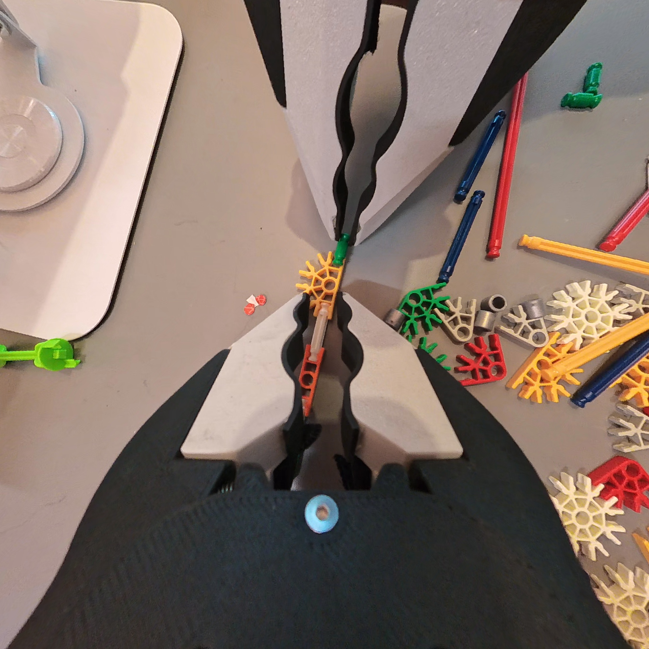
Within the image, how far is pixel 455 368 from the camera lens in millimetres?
147

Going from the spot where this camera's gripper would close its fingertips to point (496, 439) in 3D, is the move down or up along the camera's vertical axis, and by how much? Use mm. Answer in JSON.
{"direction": "down", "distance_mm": 43}

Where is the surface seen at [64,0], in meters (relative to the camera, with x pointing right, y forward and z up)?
(-0.177, 0.185, 0.221)

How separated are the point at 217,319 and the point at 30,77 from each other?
0.203 metres

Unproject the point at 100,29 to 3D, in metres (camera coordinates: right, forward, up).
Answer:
(-0.149, 0.181, 0.196)

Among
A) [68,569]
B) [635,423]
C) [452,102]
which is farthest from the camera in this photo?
[635,423]

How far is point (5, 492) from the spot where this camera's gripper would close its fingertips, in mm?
220

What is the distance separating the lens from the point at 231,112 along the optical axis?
173mm

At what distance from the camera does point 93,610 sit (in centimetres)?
3.9

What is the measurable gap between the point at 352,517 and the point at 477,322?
12.6cm

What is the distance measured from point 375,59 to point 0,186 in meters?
0.243

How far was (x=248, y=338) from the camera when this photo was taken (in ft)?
0.326

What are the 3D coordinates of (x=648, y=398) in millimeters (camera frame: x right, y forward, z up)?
(158, 133, -36)

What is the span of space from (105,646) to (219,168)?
19.7 cm

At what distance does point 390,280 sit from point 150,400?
156 mm

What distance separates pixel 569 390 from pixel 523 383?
23 millimetres

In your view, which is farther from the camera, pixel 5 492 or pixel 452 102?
pixel 5 492

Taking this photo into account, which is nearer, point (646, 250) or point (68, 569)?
point (68, 569)

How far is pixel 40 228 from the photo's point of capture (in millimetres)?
171

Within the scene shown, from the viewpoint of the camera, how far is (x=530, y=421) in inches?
5.60

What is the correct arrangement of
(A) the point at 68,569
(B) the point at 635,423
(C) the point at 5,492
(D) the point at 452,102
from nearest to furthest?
(A) the point at 68,569, (D) the point at 452,102, (B) the point at 635,423, (C) the point at 5,492

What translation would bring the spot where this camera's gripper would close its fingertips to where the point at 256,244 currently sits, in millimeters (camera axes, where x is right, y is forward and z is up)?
(-41, 12, 33)

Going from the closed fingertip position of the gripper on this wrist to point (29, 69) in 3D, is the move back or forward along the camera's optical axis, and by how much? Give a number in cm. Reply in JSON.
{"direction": "forward", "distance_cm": 2.6}

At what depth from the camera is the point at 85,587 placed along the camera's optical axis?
1.72 inches

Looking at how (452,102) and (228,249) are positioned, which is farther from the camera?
(228,249)

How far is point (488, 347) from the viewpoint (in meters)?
0.147

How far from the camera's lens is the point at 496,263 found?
0.497ft
